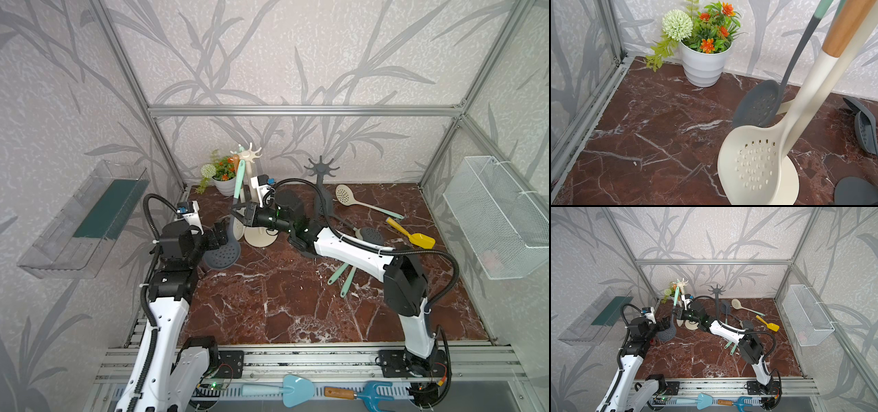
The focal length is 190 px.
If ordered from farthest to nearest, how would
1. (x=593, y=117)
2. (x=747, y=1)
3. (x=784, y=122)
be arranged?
(x=747, y=1), (x=593, y=117), (x=784, y=122)

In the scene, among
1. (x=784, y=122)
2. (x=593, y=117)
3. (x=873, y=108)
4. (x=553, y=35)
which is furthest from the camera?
(x=873, y=108)

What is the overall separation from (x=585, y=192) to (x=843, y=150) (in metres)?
0.548

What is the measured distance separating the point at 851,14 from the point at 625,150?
404 millimetres

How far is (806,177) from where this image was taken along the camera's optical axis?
0.396 metres

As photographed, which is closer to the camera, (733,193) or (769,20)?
(733,193)

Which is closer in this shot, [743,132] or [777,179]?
[777,179]

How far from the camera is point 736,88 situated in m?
0.541

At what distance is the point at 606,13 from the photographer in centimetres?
49.6

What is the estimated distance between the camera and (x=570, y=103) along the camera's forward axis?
46.4cm

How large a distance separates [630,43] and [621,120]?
0.251 m

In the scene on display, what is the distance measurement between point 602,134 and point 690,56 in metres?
0.230

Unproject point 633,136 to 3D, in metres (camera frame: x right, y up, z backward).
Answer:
(-0.161, -0.064, -0.415)

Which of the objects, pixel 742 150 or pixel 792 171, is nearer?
pixel 742 150

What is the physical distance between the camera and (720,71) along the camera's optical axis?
1.617 ft

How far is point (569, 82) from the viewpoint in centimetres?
45.3

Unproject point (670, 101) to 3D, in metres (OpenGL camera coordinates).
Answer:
(-0.103, 0.002, -0.483)

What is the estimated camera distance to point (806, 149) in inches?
17.35

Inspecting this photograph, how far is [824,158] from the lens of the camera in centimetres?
43.1

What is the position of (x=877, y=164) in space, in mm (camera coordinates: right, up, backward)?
(410, -145, -437)

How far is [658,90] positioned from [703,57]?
0.148 metres

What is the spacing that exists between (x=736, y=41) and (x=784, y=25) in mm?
135

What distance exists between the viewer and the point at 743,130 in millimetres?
276
